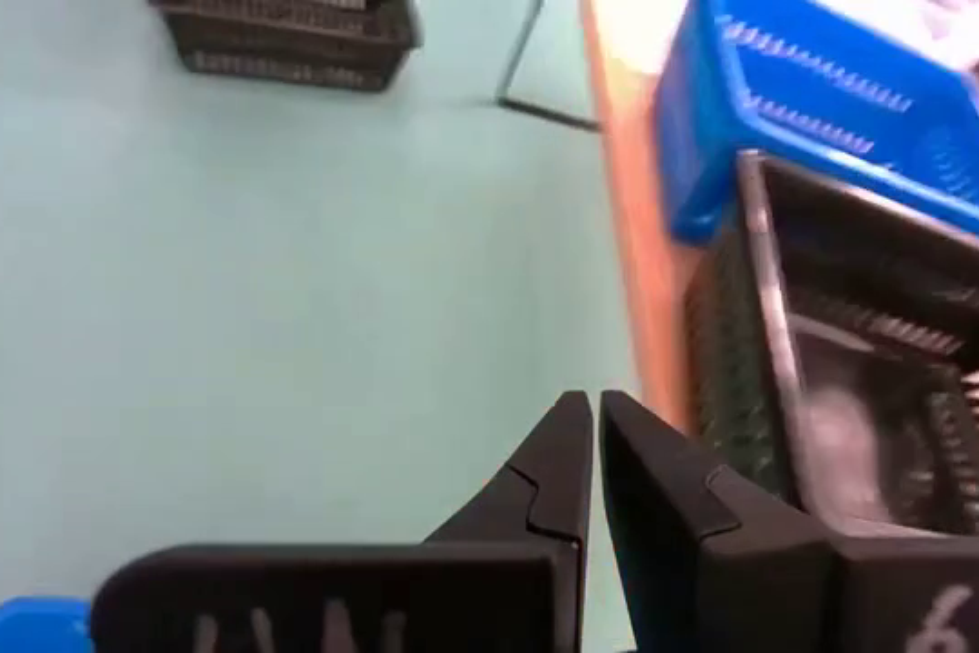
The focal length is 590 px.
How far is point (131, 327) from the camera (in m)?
0.275
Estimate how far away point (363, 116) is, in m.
0.402
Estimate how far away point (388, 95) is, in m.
0.422
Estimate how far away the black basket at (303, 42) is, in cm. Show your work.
Actual size ~ 14.2 cm
Opposite edges: (176, 46), (417, 46)
Size in pixels = 417 - 176 = 241 px
Distance = focal length * actual size / size in pixels = 590 * 14.2 / 241 = 34.8 cm
